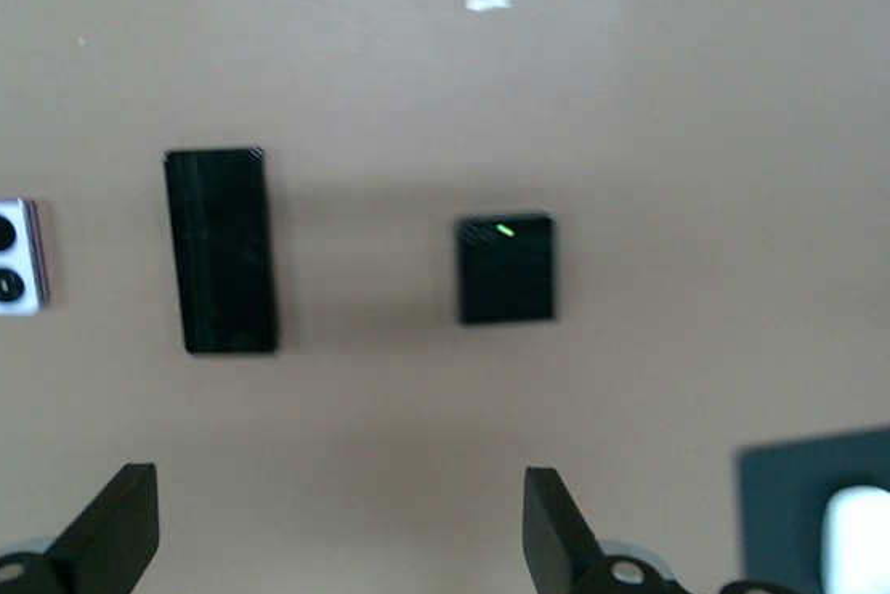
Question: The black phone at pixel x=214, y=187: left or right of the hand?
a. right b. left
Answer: b

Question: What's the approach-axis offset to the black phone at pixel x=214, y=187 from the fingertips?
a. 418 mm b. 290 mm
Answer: b

